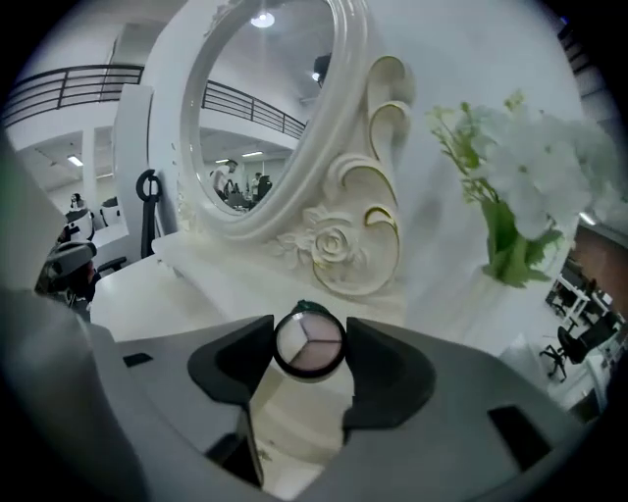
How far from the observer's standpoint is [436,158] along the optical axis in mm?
114

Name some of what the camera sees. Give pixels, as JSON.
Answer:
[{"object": "round black-rimmed compact", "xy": [310, 346]}]

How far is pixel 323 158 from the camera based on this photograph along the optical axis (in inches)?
6.09

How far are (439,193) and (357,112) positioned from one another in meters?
0.123

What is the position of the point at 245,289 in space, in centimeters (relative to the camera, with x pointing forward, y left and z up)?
(24.0, 11.8, -7.3)

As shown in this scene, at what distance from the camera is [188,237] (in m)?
0.419

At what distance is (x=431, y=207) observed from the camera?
13.5 centimetres

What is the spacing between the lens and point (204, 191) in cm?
34.1

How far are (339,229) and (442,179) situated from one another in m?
0.131

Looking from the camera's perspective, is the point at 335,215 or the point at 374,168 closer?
the point at 374,168

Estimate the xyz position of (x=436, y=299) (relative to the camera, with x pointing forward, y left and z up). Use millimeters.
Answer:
(169, -174, -74)

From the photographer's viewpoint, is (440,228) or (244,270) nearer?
(440,228)

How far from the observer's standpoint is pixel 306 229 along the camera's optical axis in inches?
8.40

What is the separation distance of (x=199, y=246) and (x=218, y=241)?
0.317ft

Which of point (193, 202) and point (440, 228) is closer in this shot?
point (440, 228)

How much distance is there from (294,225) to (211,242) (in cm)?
29.3

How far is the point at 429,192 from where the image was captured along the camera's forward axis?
13.0 centimetres

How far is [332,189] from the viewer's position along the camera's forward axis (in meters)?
0.172
